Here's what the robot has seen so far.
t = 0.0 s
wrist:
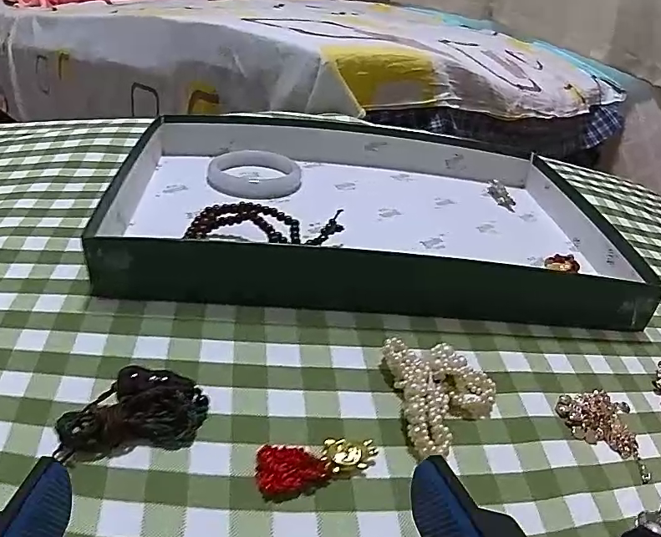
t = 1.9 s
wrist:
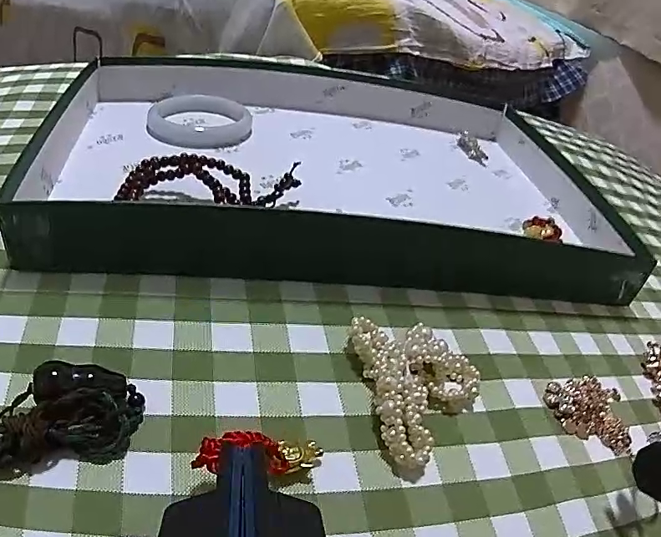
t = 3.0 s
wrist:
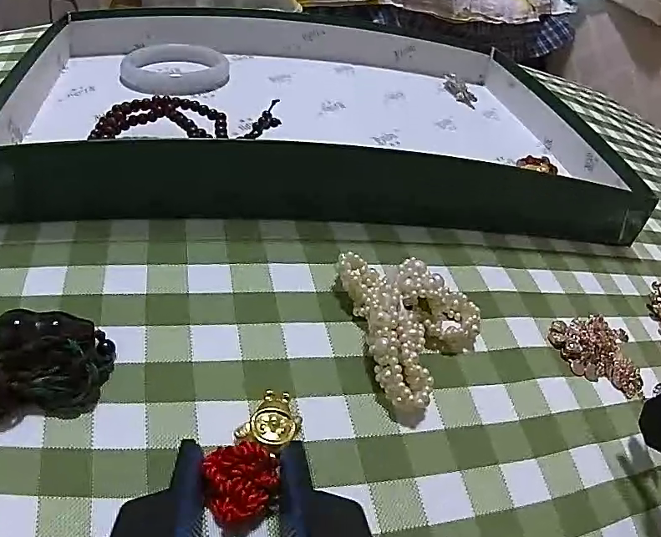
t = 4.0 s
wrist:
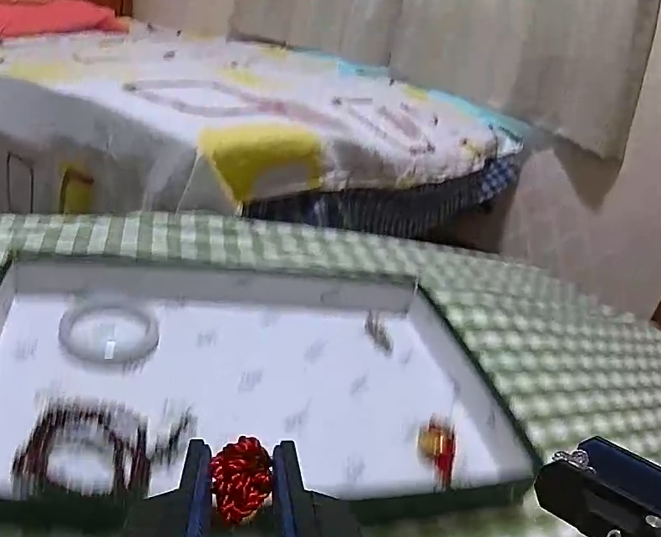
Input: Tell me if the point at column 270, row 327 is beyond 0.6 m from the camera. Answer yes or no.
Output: No
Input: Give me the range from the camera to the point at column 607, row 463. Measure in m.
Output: 0.164 m
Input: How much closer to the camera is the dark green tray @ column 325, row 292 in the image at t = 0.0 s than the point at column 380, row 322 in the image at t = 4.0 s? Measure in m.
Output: 0.178 m
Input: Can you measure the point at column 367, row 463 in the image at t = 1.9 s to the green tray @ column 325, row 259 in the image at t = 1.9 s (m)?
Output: 0.088 m
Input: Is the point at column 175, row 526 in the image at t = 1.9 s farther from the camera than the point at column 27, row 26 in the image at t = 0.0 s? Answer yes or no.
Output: No
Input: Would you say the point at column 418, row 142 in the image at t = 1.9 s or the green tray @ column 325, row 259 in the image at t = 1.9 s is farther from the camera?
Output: The point at column 418, row 142 in the image at t = 1.9 s
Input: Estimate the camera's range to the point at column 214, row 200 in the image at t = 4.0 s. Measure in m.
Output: 0.568 m
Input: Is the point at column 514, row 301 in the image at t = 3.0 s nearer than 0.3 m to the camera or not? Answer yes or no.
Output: Yes
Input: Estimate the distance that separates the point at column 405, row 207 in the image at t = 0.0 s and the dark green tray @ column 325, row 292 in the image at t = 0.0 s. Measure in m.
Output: 0.146 m
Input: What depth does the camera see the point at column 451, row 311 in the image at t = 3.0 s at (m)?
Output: 0.175 m
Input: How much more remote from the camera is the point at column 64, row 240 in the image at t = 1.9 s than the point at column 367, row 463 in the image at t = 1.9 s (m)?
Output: 0.027 m
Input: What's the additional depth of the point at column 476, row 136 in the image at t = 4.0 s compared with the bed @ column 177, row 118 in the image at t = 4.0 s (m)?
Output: 0.855 m
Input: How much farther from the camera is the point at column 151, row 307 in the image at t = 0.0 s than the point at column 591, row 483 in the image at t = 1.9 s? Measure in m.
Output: 0.068 m
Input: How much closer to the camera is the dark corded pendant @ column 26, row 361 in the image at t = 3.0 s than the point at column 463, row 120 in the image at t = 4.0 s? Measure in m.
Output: 1.438 m
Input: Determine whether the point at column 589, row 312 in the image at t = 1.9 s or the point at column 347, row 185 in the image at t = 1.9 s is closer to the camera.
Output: The point at column 589, row 312 in the image at t = 1.9 s
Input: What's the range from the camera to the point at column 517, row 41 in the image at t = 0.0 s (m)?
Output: 1.622 m
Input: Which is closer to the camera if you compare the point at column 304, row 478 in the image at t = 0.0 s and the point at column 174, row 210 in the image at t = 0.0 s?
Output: The point at column 304, row 478 in the image at t = 0.0 s
